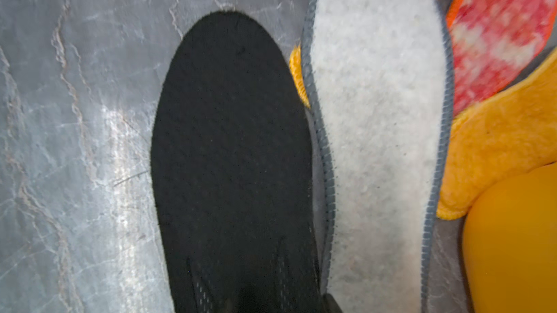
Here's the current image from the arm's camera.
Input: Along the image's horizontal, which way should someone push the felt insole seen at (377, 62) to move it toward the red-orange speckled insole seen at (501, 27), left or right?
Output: right
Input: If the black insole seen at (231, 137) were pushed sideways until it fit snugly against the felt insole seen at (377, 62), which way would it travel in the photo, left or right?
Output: right
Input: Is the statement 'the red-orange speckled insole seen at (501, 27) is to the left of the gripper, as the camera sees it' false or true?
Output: false
